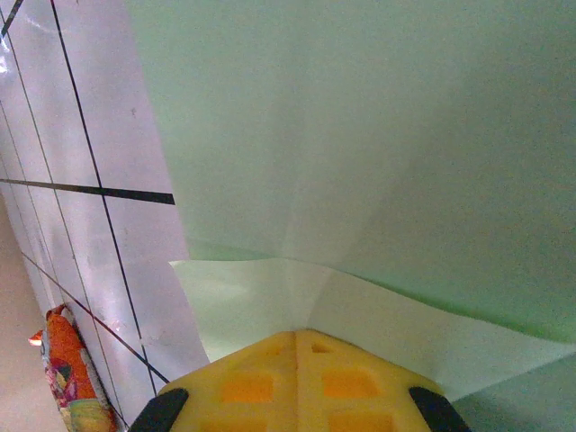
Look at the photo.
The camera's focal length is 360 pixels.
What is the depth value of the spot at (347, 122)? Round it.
7 centimeters
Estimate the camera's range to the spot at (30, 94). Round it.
22 centimeters
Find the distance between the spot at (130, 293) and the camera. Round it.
19 centimeters
